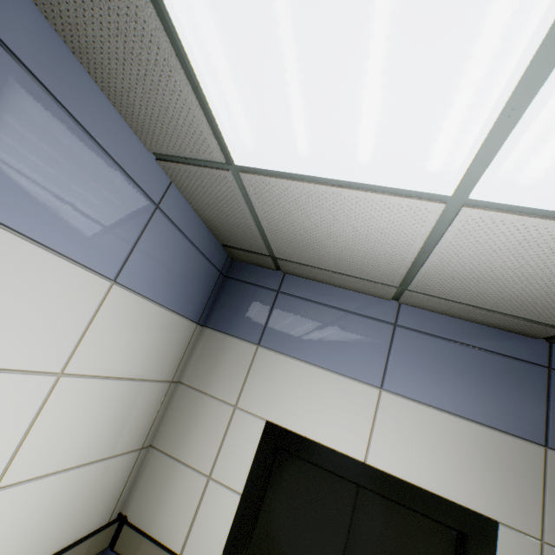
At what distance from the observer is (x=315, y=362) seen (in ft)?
7.20

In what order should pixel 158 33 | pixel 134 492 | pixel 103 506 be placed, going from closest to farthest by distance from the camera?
pixel 158 33
pixel 103 506
pixel 134 492

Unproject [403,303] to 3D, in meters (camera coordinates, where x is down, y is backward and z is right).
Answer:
(0.21, -2.22, 1.01)

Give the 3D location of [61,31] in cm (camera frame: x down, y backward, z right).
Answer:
(-88, -99, -77)

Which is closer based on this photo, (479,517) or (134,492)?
(479,517)

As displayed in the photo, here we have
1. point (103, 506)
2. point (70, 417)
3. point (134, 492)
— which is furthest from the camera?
point (134, 492)

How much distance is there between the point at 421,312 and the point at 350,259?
0.83 m

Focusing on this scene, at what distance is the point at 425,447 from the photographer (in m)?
1.86

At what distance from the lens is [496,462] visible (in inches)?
69.2

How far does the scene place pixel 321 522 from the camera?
6.22 feet

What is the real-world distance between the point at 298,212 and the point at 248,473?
1.83 m

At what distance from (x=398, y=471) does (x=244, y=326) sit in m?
1.50

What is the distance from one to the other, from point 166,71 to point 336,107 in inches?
24.7

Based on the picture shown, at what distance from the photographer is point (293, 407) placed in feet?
6.89

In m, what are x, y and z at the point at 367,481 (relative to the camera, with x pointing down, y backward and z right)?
(1.34, -1.82, 0.59)

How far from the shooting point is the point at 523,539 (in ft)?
5.27

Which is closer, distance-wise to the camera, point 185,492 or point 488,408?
point 488,408

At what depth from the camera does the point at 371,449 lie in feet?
6.26

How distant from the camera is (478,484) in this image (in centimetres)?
174

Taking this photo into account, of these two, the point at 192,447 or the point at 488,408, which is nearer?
the point at 488,408

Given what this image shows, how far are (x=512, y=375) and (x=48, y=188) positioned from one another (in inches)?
112

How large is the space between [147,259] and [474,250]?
1757 mm

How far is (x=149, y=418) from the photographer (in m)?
2.10
